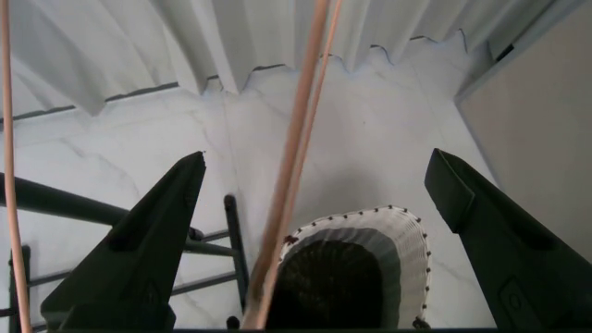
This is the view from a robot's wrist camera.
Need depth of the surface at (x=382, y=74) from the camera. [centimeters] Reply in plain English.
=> Relative to the camera, the surface at (x=382, y=74) sits at a depth of 124.3 cm.
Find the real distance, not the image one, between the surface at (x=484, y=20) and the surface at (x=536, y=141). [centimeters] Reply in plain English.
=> The real-world distance between the surface at (x=484, y=20) and the surface at (x=536, y=141) is approximately 56.4 cm.
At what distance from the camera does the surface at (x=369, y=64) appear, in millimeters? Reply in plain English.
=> The estimated depth of the surface at (x=369, y=64) from the camera is 1256 mm.
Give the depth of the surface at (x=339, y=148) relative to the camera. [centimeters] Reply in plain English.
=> Along the camera's viewing axis, the surface at (x=339, y=148) is 114.4 cm out.
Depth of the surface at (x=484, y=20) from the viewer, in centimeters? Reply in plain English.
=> The surface at (x=484, y=20) has a depth from the camera of 117.9 cm.
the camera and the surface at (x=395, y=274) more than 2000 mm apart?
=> no
